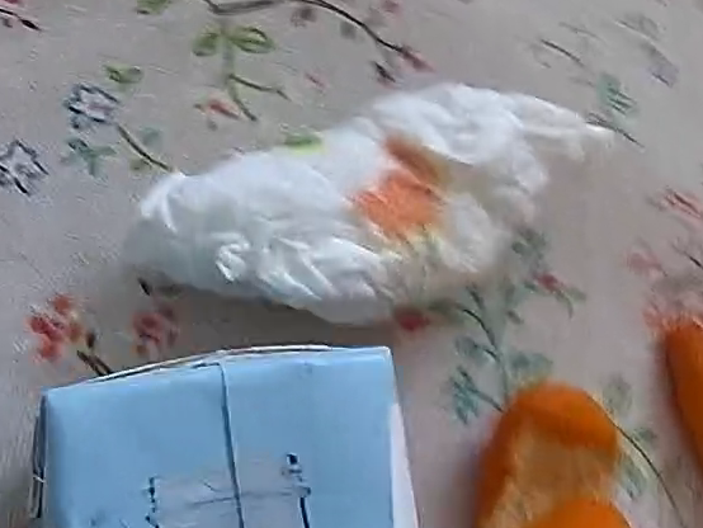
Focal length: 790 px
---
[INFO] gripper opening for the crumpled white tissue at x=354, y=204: 3.5 cm
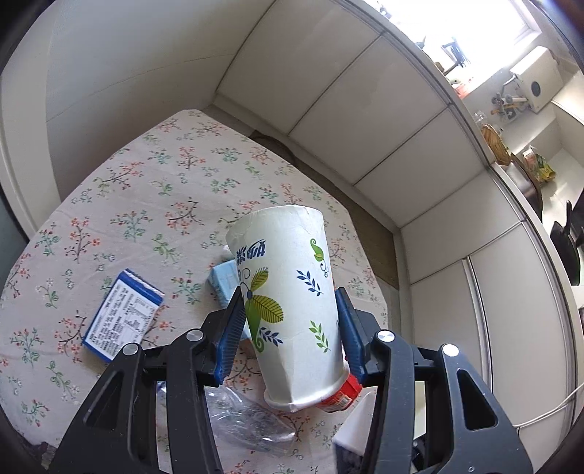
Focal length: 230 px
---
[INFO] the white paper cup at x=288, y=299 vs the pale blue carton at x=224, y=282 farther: the pale blue carton
